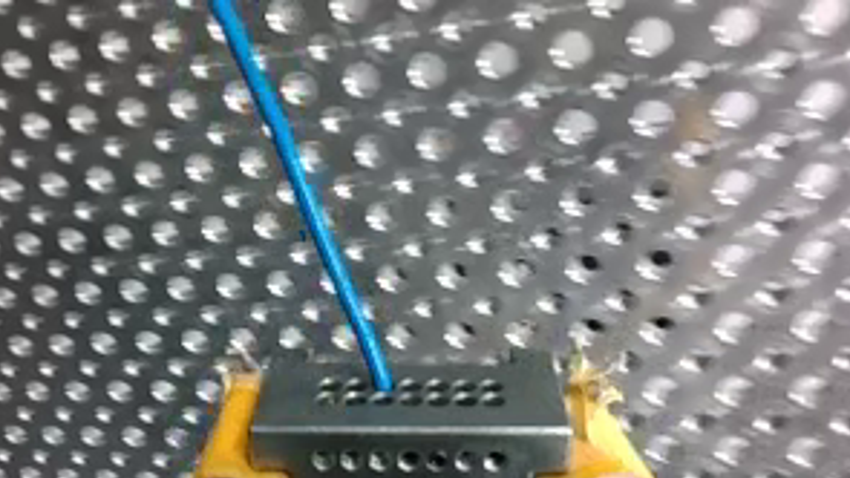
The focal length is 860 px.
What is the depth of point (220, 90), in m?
0.261
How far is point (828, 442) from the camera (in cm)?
24.6
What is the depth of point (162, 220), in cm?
28.8
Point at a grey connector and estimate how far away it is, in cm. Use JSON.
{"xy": [410, 407], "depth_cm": 12.0}
